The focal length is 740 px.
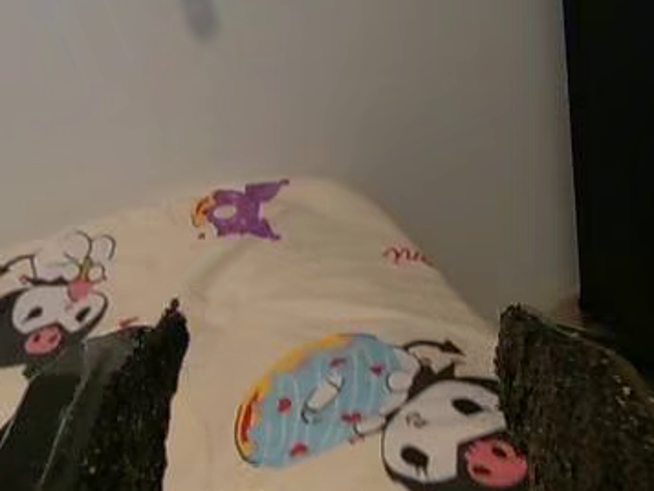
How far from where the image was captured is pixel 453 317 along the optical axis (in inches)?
25.08

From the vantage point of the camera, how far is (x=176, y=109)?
2.859 feet

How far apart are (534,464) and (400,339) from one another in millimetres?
505

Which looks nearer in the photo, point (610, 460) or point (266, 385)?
point (610, 460)

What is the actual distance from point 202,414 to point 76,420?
1.704 feet

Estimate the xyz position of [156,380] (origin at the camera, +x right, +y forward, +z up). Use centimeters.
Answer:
(-2.3, 9.7, -1.8)

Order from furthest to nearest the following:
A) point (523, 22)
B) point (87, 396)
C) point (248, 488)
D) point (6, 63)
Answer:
point (523, 22) > point (6, 63) > point (248, 488) > point (87, 396)

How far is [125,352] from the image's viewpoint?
0.086 metres

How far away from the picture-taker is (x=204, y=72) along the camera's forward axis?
0.868 meters

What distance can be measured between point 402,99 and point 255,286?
37.7 centimetres

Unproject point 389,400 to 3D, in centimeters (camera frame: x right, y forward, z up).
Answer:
(4.4, 54.0, -11.2)

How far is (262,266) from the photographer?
2.460 feet

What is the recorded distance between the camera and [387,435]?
51.0 cm

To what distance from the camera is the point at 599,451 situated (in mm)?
80

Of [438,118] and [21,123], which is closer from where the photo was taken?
[21,123]

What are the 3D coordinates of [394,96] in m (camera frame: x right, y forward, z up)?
(0.084, 0.968, 0.188)

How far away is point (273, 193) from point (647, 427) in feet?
2.590

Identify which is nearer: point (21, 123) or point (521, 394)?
point (521, 394)

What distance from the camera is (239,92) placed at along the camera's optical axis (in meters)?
0.892

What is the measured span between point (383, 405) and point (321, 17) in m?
0.527

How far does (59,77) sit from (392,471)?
574 millimetres

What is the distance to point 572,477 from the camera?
0.283 feet

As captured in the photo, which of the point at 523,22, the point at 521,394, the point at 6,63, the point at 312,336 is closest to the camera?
the point at 521,394
